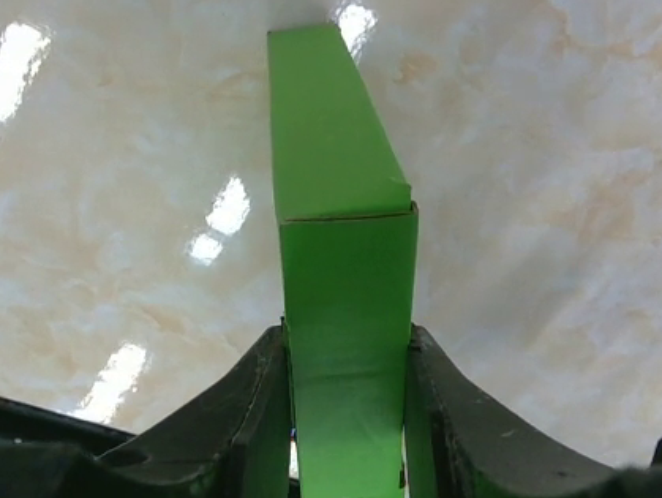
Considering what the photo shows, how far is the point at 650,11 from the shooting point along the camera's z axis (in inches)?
9.48

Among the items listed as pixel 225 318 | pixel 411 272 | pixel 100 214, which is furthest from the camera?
pixel 225 318

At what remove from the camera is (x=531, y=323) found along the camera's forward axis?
318mm

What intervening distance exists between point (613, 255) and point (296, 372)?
0.774 ft

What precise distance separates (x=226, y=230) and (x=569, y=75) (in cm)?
15.2

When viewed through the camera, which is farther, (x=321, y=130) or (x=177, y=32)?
(x=177, y=32)

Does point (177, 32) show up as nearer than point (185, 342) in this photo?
Yes

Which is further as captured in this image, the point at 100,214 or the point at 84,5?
the point at 100,214

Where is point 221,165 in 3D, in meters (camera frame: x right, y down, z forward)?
(-0.041, -0.031, 0.234)

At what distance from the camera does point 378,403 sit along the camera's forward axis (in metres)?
0.133

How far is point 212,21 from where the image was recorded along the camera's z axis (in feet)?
0.677

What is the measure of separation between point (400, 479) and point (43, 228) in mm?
160

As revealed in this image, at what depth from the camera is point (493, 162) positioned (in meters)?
0.261

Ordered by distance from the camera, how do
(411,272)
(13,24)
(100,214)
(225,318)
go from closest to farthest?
(411,272)
(13,24)
(100,214)
(225,318)

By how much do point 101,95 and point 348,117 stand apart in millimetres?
113

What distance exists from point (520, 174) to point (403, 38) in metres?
0.084

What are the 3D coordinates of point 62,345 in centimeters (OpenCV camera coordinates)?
(-11.2, 4.0, 25.9)

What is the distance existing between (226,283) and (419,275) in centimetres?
8.8

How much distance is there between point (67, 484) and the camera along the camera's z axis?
3.5 cm

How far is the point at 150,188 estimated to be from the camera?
232 millimetres

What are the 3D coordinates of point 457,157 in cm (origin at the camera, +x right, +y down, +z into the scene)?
(5.2, -3.8, 25.5)

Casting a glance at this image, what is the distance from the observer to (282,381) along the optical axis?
0.114 m

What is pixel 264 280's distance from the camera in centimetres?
26.6
